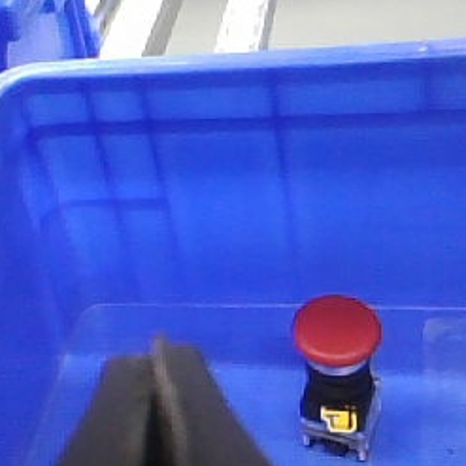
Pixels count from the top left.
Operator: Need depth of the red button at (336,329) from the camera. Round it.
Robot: 41 centimeters.
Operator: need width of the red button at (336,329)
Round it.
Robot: 4 centimeters.
